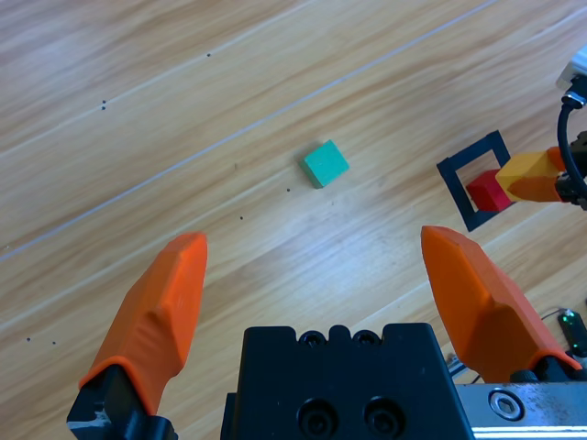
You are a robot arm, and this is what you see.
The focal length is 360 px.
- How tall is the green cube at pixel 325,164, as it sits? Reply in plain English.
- It stands 41mm high.
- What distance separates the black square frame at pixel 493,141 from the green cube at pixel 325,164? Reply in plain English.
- Roughly 251mm.
